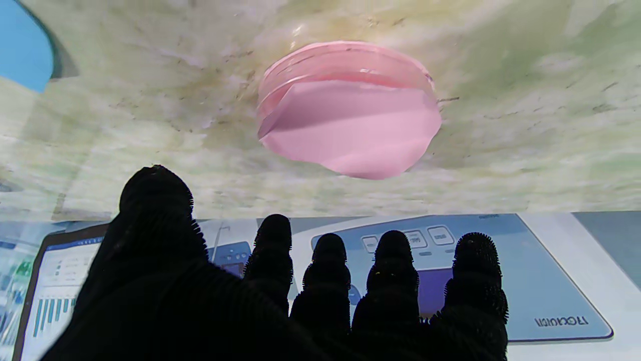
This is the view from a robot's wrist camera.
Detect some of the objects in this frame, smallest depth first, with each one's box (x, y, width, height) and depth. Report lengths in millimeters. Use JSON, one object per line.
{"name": "light blue mat", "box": [0, 0, 54, 93], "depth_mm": 114}
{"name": "pink round container", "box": [257, 41, 184, 138], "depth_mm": 116}
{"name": "tablet", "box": [12, 224, 96, 137], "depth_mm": 668}

